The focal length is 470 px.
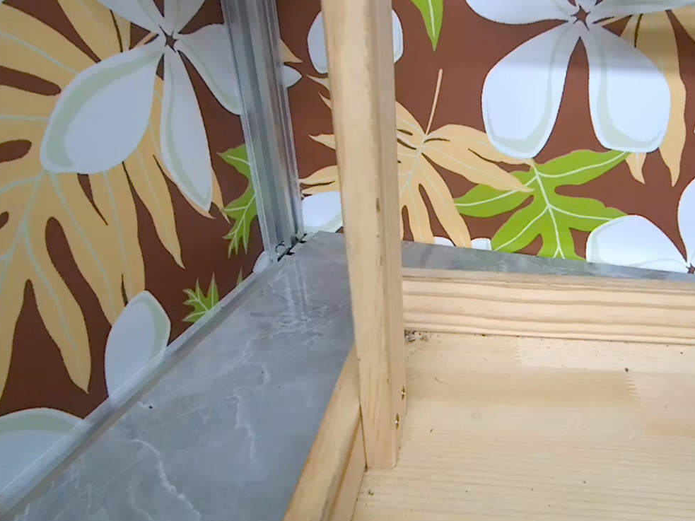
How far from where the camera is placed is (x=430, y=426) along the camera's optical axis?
0.957 feet

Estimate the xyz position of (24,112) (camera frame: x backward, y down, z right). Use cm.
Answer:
(-35.6, -8.3, -18.7)

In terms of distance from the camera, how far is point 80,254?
1.320 feet

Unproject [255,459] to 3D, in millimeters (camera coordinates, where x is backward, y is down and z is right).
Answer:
(-300, 110, -50)

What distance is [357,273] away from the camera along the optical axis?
0.715 feet

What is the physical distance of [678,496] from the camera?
0.716 ft

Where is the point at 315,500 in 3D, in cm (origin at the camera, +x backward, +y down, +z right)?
(-20.5, 9.4, -1.2)

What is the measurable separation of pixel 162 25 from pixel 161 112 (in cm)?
6.4

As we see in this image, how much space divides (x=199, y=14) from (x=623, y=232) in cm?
45.8

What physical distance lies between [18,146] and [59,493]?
0.194 meters

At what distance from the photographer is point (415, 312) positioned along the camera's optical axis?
1.221 ft

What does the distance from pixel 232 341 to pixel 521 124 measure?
332mm

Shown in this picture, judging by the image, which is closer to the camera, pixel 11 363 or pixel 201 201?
pixel 11 363

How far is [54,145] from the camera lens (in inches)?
14.79

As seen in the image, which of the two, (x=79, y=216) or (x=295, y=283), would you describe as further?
(x=295, y=283)

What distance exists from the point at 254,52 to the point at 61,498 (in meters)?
0.393

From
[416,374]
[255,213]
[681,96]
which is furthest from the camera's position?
[255,213]

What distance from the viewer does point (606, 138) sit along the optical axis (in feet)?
1.439

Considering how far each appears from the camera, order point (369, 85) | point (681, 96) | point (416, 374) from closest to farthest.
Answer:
point (369, 85) → point (416, 374) → point (681, 96)

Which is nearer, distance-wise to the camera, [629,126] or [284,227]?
[629,126]

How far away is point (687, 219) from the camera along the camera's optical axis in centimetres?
43.4

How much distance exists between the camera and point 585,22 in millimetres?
409

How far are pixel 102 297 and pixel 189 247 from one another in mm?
97
